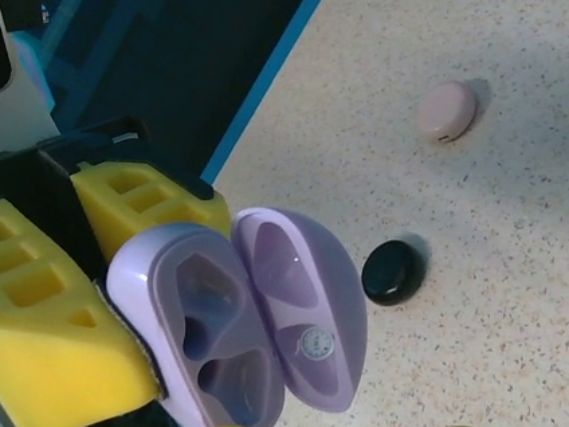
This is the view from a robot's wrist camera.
(1) What's the z-distance of the pale pink rounded case at (450, 110) from the camera?
(A) 55.6 cm
(B) 38.9 cm
(C) 79.5 cm
(D) 113.5 cm
Solution: B
(2) Which is more close to camera, the glossy black round case at (392, 271) or the spot at (28, 392)?
(A) the glossy black round case at (392, 271)
(B) the spot at (28, 392)
Solution: B
(3) What depth would a depth sensor at the camera report for the glossy lavender plastic clamshell case at (243, 333)?
(A) 10.5 cm
(B) 17.7 cm
(C) 29.9 cm
Solution: A
(4) Compute the norm of the vector from the spot at (144, 90) to the pale pink rounded case at (450, 110).
(A) 46.5 cm
(B) 6.2 cm
(C) 12.1 cm
(D) 23.7 cm
Solution: A
(5) what is distance of the spot at (40, 66) to the camera
(A) 67.4 cm
(B) 38.0 cm
Solution: A
(6) What is the distance between the spot at (59, 261) and the glossy lavender plastic clamshell case at (243, 333), measured point to point?
(A) 9.9 cm
(B) 4.5 cm
(C) 2.1 cm
Solution: B
(7) Report the depth value at the spot at (337, 365).
(A) 20.2 cm
(B) 5.2 cm
(C) 2.7 cm
(D) 10.3 cm
Solution: D
(8) Along the viewing direction, how far away is the spot at (419, 282)?
(A) 75.6 cm
(B) 36.1 cm
(C) 158.2 cm
Solution: B
